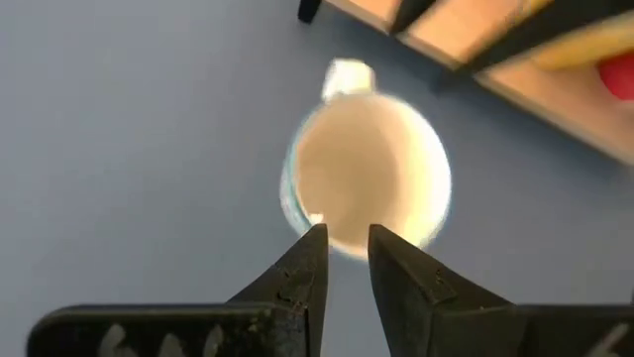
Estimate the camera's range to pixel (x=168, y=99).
The depth is 24.0 centimetres.
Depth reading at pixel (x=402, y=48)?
I'd estimate 29.4 centimetres.
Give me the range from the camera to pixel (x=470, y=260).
Roughly 27.4 centimetres.
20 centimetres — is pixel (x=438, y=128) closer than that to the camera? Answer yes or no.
No.
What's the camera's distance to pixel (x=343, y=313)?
Around 24.3 centimetres.
